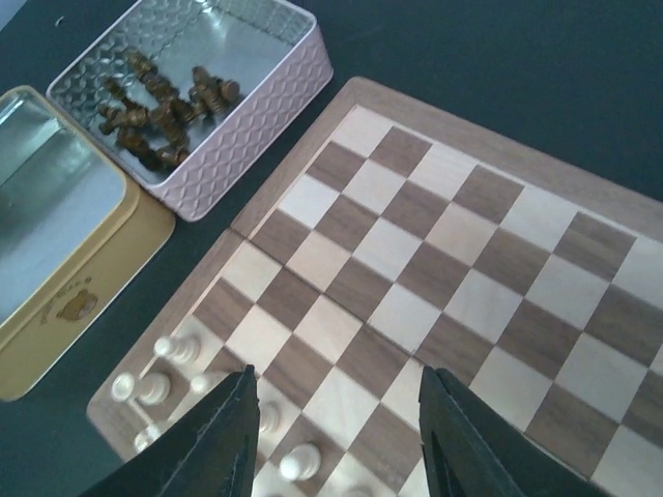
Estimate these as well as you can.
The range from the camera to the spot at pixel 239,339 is 24 centimeters.
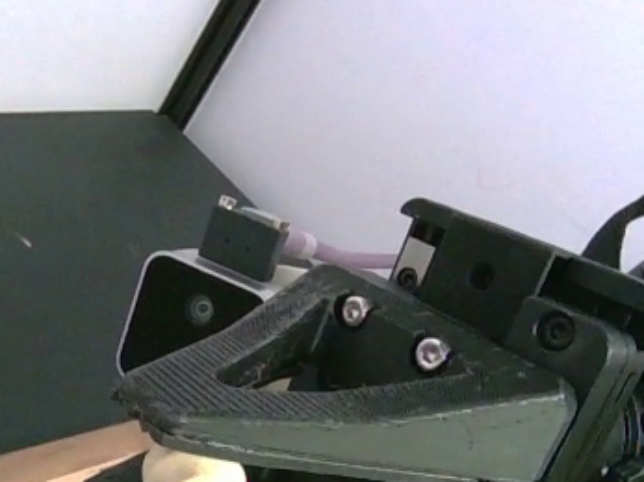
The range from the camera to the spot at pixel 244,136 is 87 centimeters.
